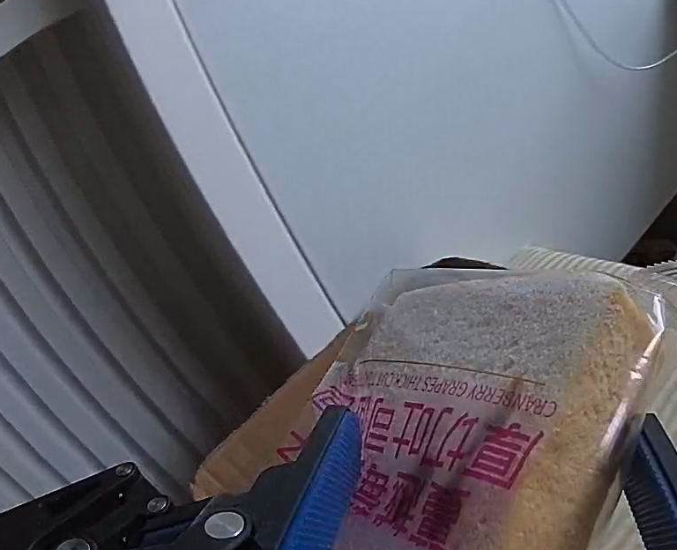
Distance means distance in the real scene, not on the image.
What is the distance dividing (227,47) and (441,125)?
0.189 m

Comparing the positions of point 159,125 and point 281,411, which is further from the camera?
point 281,411

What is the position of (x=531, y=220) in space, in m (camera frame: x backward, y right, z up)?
(-0.506, 0.187, 0.054)

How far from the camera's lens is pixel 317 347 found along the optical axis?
40.0cm

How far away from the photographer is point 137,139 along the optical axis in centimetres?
42.5

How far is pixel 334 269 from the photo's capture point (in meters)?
0.404

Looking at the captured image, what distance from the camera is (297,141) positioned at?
36.7 centimetres

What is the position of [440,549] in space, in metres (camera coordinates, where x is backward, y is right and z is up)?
(-0.097, 0.018, -0.054)

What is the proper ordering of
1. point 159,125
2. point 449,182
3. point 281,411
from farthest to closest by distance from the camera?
point 449,182
point 281,411
point 159,125

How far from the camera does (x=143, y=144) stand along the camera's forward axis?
428 millimetres

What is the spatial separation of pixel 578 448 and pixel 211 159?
0.949 ft

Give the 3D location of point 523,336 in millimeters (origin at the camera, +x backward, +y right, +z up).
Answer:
(-113, 40, -13)

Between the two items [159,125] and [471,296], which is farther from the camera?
[159,125]

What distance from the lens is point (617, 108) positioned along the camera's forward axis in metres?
0.544

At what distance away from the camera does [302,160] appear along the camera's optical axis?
372 mm

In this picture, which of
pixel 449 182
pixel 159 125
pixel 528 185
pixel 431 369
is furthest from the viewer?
pixel 528 185

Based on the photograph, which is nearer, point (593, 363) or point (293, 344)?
point (593, 363)

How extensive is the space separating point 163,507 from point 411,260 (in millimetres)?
319

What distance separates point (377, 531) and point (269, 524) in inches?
1.29

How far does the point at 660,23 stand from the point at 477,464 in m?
0.692

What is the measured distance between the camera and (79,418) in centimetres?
45.6

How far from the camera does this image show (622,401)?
3.78 inches

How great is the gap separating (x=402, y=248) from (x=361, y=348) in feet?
0.955
